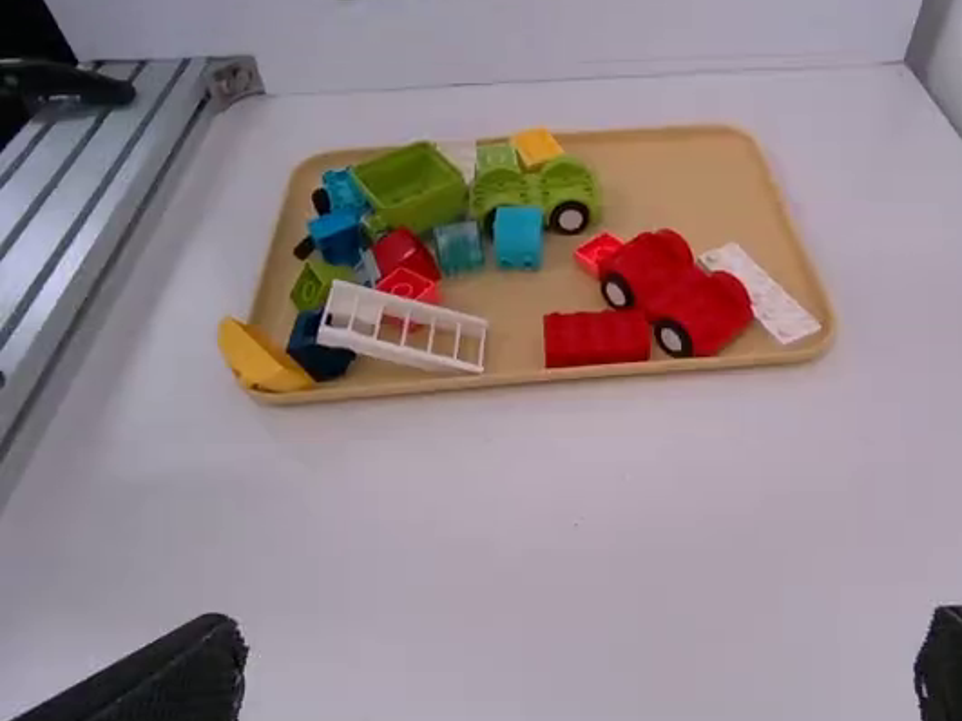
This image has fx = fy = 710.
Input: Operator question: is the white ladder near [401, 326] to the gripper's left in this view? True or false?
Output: True.
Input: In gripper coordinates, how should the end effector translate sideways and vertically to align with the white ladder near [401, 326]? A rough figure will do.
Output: Shift 11 centimeters to the left and 8 centimeters down.
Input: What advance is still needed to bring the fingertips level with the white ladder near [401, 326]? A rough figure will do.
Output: I'd say 34 centimeters.
